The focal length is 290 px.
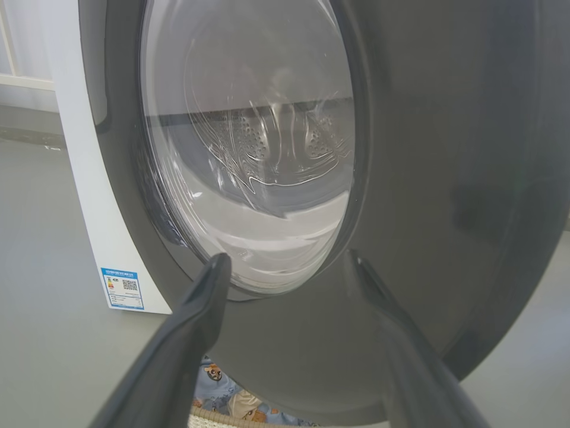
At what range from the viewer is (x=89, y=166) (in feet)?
1.417

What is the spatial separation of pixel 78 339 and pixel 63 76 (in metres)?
0.464

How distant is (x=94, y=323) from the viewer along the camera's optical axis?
1.936 feet

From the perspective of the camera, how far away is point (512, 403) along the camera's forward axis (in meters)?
0.571

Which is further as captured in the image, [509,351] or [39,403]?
[509,351]

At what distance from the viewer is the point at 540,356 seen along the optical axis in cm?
67.8

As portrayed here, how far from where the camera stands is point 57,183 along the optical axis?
3.188ft

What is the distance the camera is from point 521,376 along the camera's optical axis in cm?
62.8

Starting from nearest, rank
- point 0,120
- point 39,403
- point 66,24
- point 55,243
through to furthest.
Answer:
point 66,24, point 39,403, point 55,243, point 0,120

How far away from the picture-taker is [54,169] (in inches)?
41.09

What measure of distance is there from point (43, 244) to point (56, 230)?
0.053 m

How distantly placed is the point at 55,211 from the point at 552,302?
149.2cm

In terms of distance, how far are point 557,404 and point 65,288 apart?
1.080 metres

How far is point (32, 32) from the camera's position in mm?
1029

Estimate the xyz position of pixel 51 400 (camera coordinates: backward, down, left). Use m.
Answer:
(-0.467, 0.297, 0.371)

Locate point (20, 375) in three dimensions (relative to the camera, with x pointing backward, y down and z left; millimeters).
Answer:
(-489, 270, 442)

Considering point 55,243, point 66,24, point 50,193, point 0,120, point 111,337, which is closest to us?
point 66,24

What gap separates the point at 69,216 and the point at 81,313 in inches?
14.54

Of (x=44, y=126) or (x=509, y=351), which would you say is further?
(x=44, y=126)

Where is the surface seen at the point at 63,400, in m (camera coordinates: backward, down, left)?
(-0.472, 0.298, 0.354)

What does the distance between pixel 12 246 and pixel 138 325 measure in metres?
0.412

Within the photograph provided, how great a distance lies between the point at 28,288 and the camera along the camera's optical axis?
2.069ft

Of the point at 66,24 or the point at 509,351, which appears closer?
the point at 66,24
